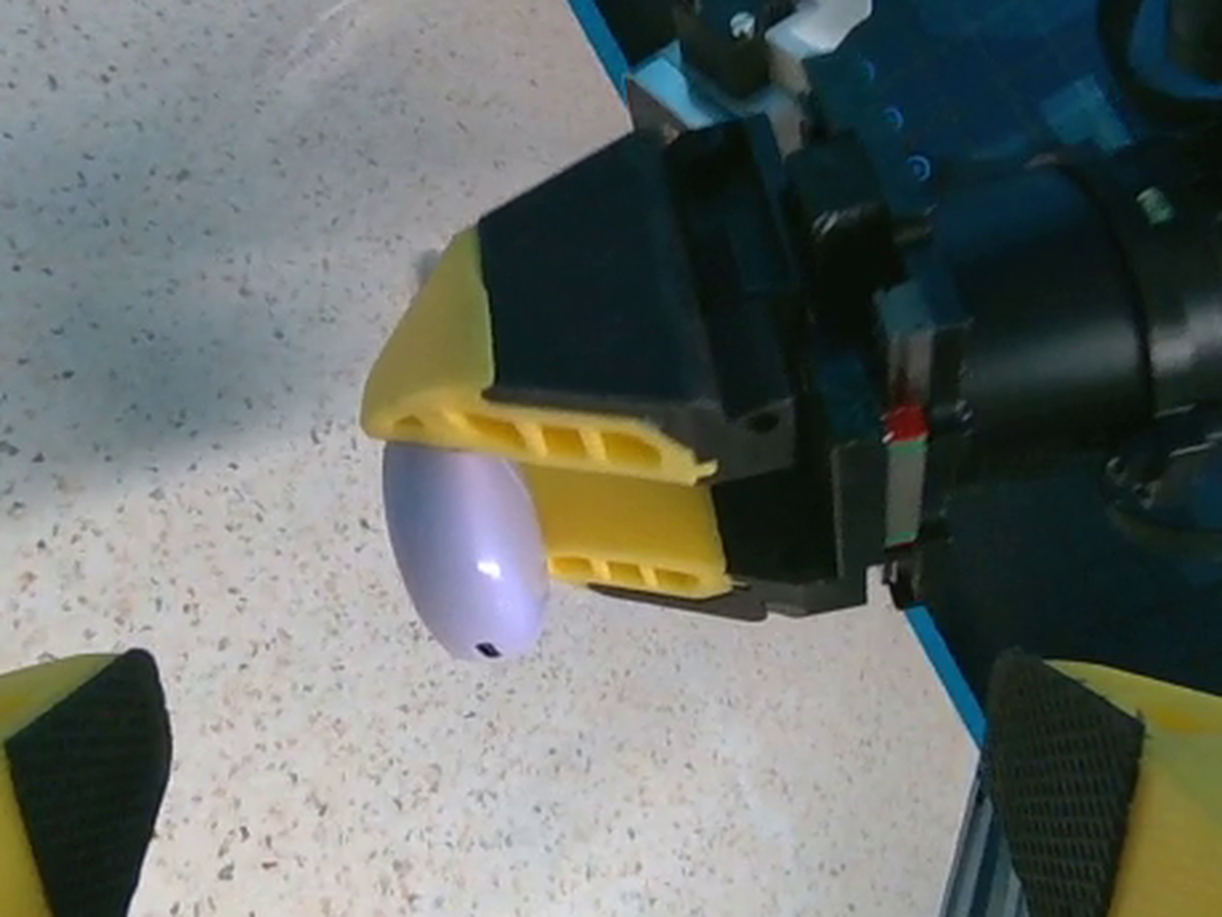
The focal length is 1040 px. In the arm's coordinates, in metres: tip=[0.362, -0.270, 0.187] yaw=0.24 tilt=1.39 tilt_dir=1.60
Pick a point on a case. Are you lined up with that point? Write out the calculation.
Case: at (466, 548)
Where the gripper would land if lowered vertically: left of the picture
Error right in the picture ≈ 0.032 m
Error up in the picture ≈ 0.060 m
Picture right, in the arm's axes = (cos(yaw), sin(yaw)) = (cos(0.24), sin(0.24)) = (0.971, 0.238)
Picture up, in the arm's axes = (-sin(yaw), cos(yaw)) = (-0.238, 0.971)
Move = error right × picture right + error up × picture up = 0.032 × (0.971, 0.238) + 0.060 × (-0.238, 0.971) = (0.017, 0.066) m
Goal = tip + move = (0.362, -0.270) + (0.017, 0.066) = (0.379, -0.204) m
Length of the move = √(0.017² + 0.066²) = 0.068 m
Lined up (within 0.02 m)? 0.068 ≥ 0.02, so no
